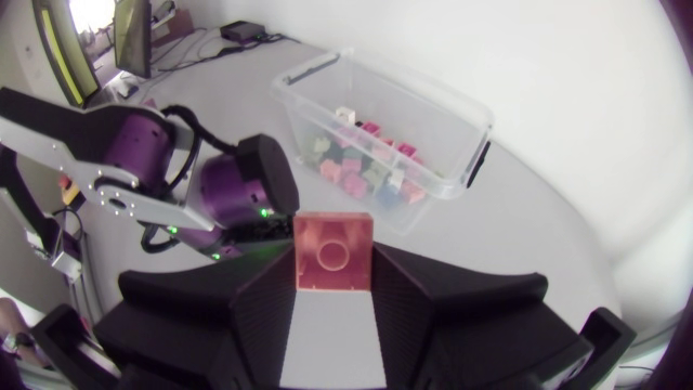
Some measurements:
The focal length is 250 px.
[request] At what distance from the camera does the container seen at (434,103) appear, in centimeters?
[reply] It's about 35 centimeters away.
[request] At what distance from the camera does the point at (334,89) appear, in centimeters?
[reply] It's about 42 centimeters away.
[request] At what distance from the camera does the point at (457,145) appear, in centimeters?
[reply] It's about 36 centimeters away.
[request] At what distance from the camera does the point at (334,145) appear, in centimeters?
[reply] It's about 33 centimeters away.
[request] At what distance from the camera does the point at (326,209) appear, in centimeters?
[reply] It's about 40 centimeters away.
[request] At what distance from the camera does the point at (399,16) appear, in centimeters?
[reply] It's about 51 centimeters away.
